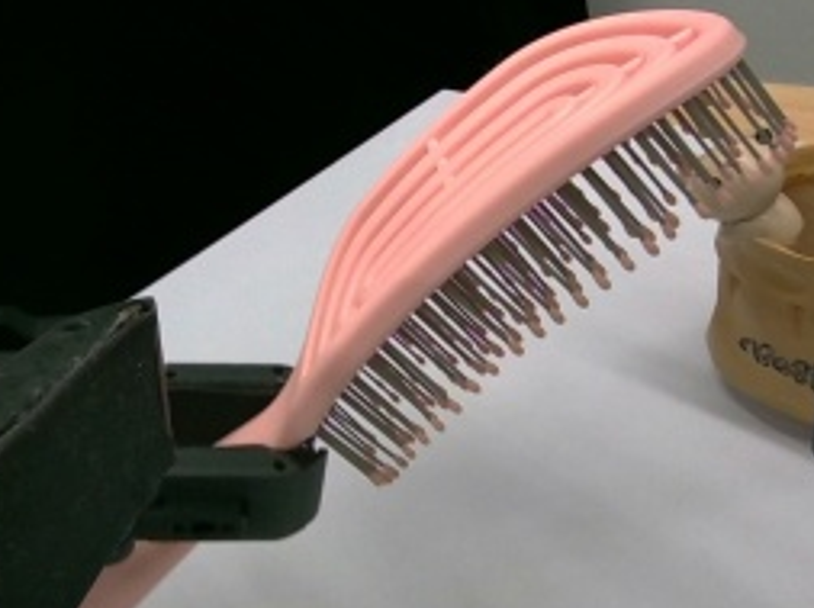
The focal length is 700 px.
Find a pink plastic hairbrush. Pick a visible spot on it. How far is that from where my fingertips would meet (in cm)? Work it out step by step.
Where the fingertips would meet: pixel (482, 319), depth ≈ 11.2 cm
Pink plastic hairbrush: pixel (625, 117), depth ≈ 11.9 cm
Forward = object depth - fingertip depth = 11.9 - 11.2 = 0.7 cm
Right of the fingertips ≈ 2.5 cm
Down from the fingertips ≈ -3.4 cm
Straight-line distance = sqrt(forward^2 + right^2 + down^2) = sqrt(0.7^2 + 2.5^2 + (-3.4)^2) = 4.3 cm
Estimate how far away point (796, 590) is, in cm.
20.5
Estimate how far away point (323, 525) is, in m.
0.278
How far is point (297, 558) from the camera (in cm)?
27.0
